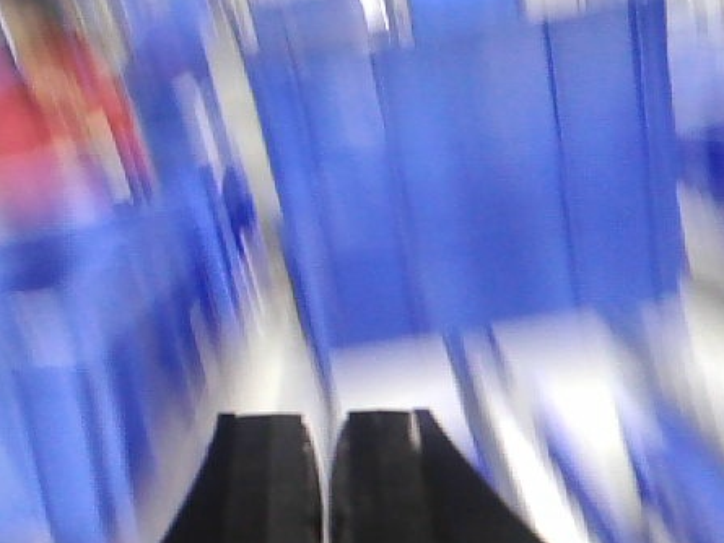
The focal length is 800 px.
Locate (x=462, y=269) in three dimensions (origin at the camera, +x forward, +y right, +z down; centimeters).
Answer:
(53.4, 6.6, -0.2)

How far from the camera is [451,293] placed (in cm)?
53.8

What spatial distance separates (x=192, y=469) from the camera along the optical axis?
566mm

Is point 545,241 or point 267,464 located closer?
point 267,464

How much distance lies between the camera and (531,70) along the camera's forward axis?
50.6 centimetres

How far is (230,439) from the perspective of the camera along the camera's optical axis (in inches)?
4.23

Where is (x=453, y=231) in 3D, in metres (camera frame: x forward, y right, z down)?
(0.526, 0.059, -0.026)

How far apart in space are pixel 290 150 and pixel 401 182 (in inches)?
2.89

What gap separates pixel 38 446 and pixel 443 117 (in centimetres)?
31.0

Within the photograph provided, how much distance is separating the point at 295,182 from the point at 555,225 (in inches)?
6.73

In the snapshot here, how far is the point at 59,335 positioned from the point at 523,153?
301 millimetres

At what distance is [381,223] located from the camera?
1.705ft

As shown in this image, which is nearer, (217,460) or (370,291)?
(217,460)

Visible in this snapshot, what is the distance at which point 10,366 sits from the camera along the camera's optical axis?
0.438 metres

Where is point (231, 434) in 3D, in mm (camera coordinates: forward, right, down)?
(108, -17, 22)

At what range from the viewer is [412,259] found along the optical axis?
0.527 metres

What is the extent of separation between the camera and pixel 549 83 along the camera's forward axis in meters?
0.509

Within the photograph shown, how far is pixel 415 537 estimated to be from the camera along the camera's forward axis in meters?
0.087

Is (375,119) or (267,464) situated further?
(375,119)

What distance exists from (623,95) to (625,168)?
0.046 metres

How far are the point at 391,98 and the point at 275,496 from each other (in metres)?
0.432
